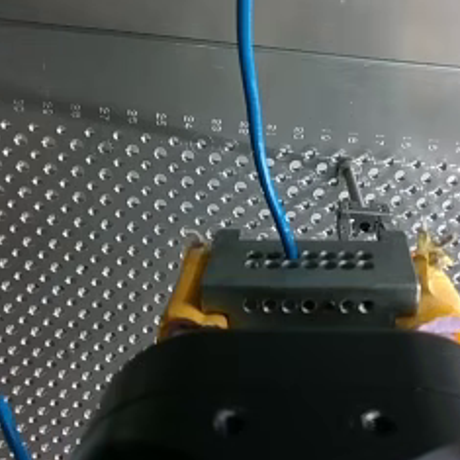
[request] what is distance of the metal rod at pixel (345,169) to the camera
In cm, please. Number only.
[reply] 43.5
